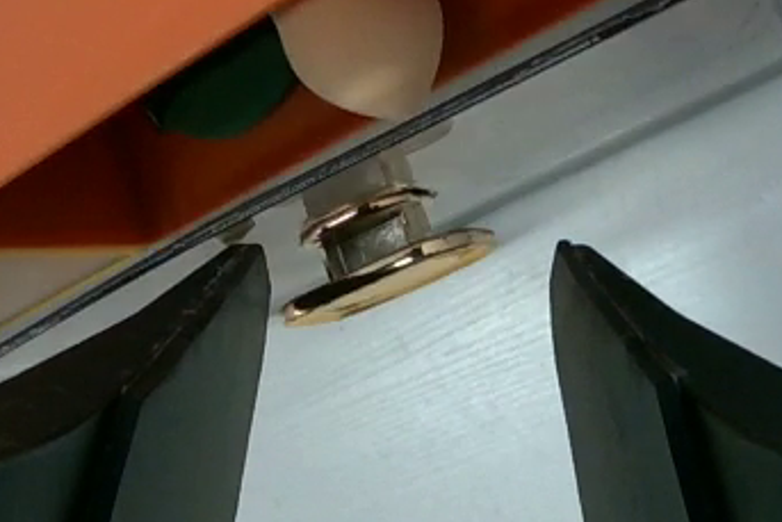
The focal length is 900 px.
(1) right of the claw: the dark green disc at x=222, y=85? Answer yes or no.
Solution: No.
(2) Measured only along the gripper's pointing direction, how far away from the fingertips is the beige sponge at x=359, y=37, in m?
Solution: 0.044 m.
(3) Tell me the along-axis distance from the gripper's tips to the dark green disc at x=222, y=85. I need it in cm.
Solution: 5.9 cm.
